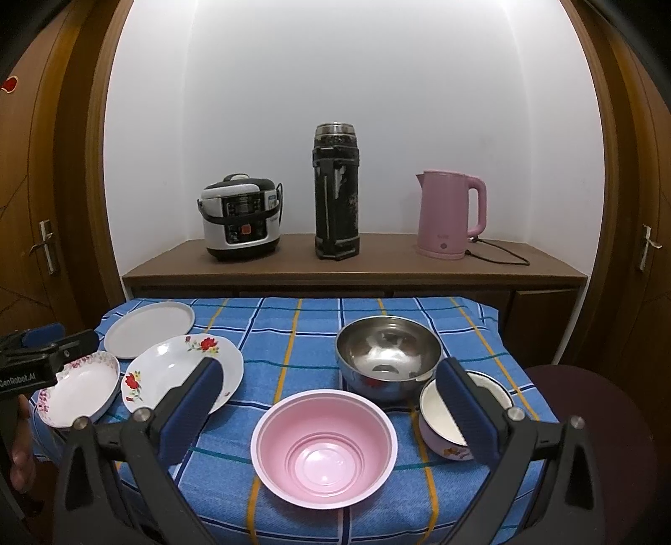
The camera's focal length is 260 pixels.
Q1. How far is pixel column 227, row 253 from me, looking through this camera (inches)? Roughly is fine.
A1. Estimated at 24 inches.

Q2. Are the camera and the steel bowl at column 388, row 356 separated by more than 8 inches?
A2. yes

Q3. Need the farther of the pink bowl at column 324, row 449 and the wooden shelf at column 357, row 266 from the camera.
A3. The wooden shelf lies farther out.

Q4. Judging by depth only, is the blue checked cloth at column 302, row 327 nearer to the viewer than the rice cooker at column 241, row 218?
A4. yes

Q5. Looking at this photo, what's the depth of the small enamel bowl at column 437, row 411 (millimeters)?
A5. Looks like 248 millimeters.

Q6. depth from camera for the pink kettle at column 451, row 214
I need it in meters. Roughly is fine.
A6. That's 0.59 meters.

